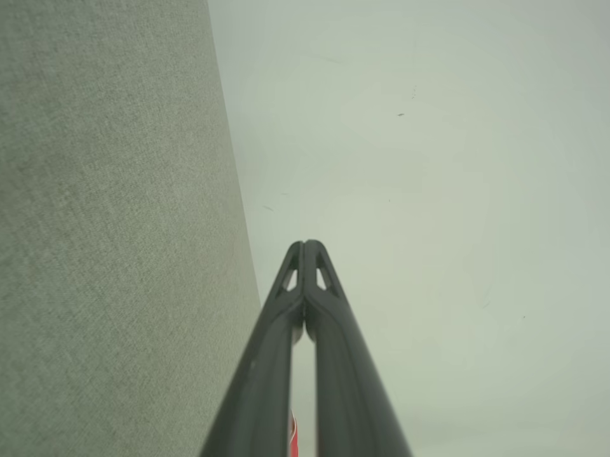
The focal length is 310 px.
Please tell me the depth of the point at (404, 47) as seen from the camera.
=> 45.9 centimetres.
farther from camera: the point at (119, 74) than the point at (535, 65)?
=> No.
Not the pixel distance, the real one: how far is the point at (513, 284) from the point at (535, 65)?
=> 40.4 centimetres.
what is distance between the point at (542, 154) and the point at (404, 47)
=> 30.2 centimetres.
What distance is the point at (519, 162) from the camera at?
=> 52.6 centimetres.
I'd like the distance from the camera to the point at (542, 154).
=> 51.8 centimetres.
